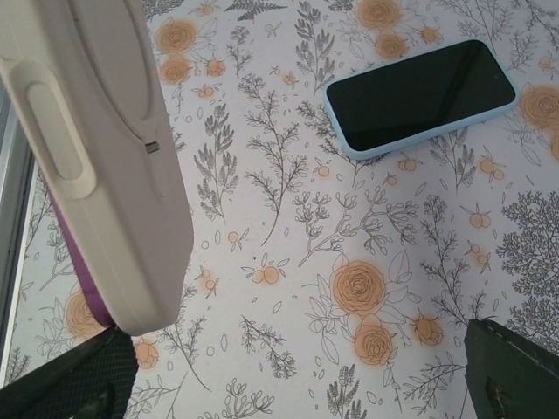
Operator: How long do you think the phone at (413, 99) is?
Robot: Roughly 15.0 centimetres.
Operator: Judging from the image, how far is the light blue case at (410, 140) from the phone at (413, 99)?
Robot: Roughly 3.6 centimetres.
